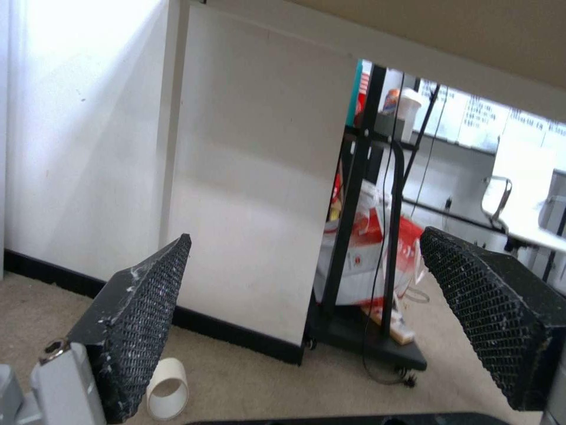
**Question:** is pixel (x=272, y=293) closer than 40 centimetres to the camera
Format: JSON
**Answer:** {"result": false}

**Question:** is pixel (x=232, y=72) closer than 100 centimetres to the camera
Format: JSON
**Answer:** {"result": true}

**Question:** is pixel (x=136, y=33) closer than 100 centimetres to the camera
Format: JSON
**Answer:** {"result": true}

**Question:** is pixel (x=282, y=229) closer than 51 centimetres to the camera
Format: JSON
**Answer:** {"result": false}

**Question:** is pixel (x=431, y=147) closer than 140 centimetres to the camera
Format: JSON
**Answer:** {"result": false}

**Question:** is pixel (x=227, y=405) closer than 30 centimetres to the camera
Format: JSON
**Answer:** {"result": false}

